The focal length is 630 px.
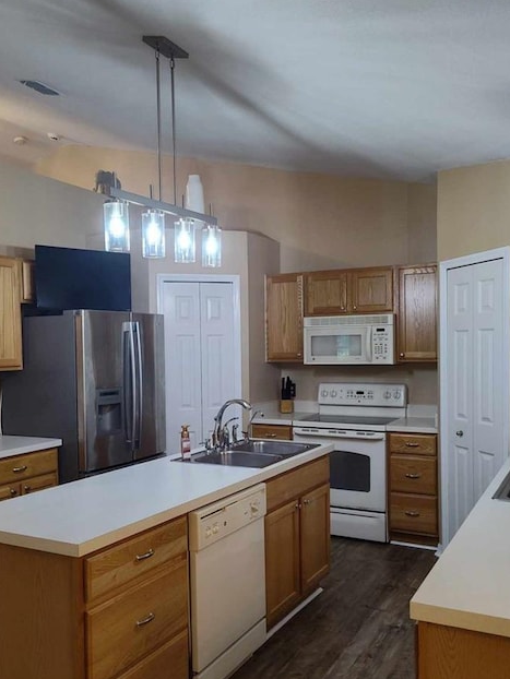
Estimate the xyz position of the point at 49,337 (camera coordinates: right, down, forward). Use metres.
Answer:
(-1.32, -0.01, 4.00)

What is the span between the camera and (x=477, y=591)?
4.61ft

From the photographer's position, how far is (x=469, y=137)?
3.34 meters

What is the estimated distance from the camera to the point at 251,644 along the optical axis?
2758 millimetres

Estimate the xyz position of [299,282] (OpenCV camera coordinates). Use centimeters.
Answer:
(36, -46, 515)

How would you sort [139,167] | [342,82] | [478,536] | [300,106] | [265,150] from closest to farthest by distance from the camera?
[478,536] → [342,82] → [300,106] → [265,150] → [139,167]

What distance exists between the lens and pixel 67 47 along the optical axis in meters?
2.97

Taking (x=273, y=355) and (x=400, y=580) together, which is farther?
(x=273, y=355)

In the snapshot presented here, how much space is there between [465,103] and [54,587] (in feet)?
8.32

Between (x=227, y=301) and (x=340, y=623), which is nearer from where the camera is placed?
(x=340, y=623)

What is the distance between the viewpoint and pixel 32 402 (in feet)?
13.3

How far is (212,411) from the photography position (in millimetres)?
4990

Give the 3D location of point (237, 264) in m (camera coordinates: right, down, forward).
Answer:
(-0.14, -0.60, 5.06)

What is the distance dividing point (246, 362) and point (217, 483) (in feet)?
7.97

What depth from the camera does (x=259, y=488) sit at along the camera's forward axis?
110 inches

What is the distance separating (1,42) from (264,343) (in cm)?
298

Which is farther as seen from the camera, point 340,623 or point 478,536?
point 340,623

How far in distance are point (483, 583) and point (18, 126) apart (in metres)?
4.68

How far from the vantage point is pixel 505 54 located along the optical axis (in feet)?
7.23

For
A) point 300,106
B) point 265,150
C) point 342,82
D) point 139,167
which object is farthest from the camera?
point 139,167

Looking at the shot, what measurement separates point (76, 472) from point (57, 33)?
7.97 feet

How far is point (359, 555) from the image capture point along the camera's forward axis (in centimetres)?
424

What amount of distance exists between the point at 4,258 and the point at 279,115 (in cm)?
194
